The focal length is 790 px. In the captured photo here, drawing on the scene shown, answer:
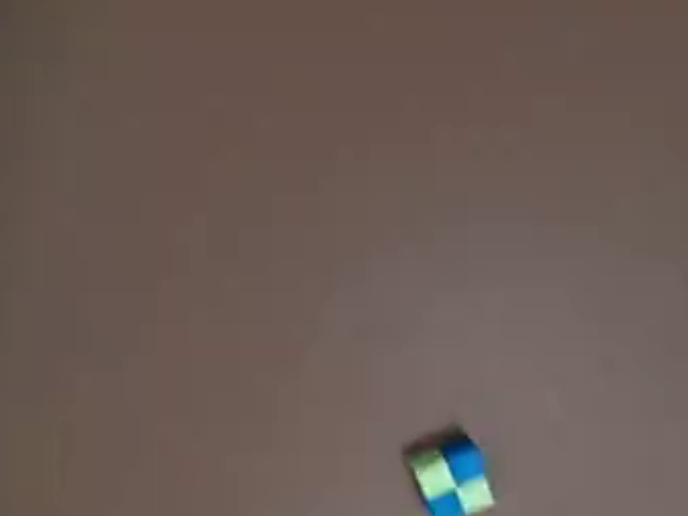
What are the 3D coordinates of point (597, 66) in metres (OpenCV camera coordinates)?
(0.152, -0.116, 0.470)

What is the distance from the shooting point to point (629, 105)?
0.476m

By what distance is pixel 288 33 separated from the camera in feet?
1.458

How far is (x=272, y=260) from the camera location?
0.464 metres

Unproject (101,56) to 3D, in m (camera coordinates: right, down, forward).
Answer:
(-0.132, -0.110, 0.434)

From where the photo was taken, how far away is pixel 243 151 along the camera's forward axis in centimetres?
45.2

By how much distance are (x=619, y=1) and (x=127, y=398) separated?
1.229ft

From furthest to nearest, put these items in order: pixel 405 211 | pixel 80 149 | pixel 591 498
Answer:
pixel 591 498 → pixel 405 211 → pixel 80 149

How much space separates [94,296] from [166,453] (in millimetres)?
103

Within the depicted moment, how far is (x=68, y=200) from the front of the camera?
44.4 cm

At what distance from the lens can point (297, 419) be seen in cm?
48.2

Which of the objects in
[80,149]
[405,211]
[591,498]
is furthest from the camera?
[591,498]

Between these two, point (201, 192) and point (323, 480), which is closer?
point (201, 192)

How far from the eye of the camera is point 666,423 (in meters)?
0.514

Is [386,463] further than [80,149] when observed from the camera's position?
Yes

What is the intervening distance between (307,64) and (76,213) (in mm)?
154

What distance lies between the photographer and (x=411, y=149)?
464 mm

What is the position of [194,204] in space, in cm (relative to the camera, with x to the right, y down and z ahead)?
(-8.4, -3.0, 45.3)

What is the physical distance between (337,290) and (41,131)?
0.614ft

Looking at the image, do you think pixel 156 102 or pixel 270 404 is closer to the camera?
pixel 156 102

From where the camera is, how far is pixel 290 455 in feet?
1.591

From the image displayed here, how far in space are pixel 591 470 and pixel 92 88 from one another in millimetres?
387

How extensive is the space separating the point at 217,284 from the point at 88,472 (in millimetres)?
136
